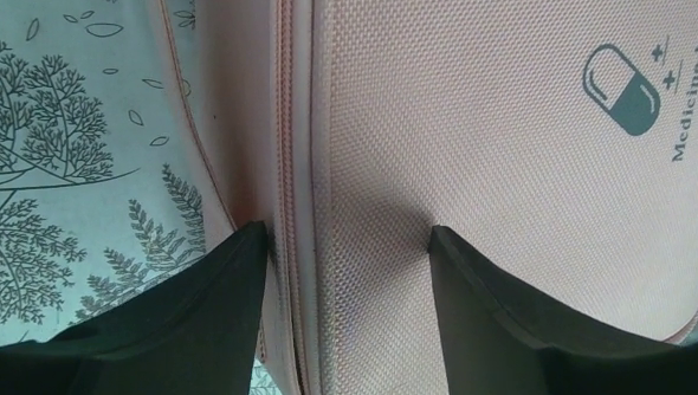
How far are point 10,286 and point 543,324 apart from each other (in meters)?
0.182

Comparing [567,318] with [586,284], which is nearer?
[567,318]

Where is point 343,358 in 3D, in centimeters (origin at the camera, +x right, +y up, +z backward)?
(-0.1, -4.2, -13.6)

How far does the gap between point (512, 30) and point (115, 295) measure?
172 millimetres

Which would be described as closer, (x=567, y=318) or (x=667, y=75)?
(x=567, y=318)

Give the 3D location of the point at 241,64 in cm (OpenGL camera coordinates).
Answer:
(-2.7, 3.4, -12.7)

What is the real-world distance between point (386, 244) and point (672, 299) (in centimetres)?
16.5

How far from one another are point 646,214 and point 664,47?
6.1 cm

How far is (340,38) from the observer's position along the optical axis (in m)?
0.107

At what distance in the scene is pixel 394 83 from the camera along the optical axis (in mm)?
117

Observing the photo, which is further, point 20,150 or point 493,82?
point 20,150

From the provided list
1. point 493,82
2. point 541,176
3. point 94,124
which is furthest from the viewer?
point 94,124

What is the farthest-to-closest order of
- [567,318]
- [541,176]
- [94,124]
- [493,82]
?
[94,124] → [541,176] → [493,82] → [567,318]

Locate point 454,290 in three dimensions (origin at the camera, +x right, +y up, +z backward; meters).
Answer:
(0.024, -0.021, -0.116)

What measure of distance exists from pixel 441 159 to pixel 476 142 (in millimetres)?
12

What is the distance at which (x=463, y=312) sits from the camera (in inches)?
4.25

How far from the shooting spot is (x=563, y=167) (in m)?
0.156

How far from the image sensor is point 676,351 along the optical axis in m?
0.042

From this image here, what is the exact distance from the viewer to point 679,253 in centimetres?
21.1

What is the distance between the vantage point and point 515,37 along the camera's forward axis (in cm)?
13.1

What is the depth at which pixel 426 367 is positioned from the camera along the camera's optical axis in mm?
154

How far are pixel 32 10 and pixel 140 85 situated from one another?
3.9 cm

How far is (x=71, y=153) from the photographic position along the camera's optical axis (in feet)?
0.582
